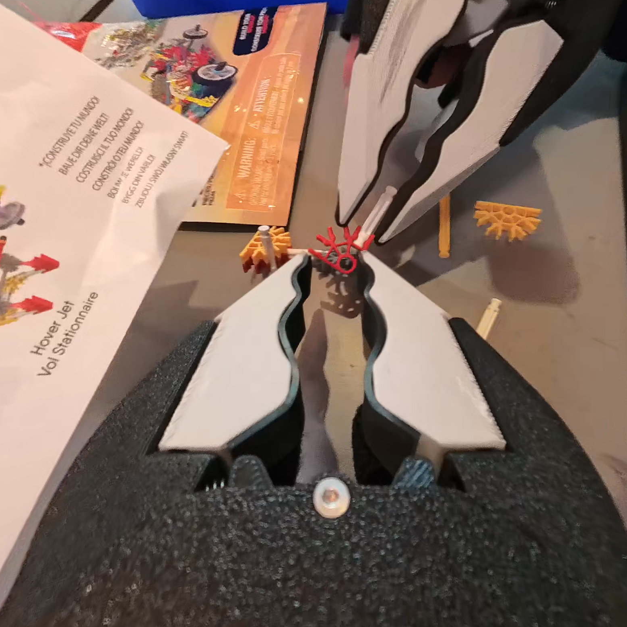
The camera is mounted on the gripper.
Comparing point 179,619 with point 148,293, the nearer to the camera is point 179,619.
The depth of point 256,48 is 11 inches.
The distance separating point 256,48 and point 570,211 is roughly 11 inches.
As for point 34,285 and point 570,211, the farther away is point 570,211.
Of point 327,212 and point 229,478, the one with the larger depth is point 327,212.
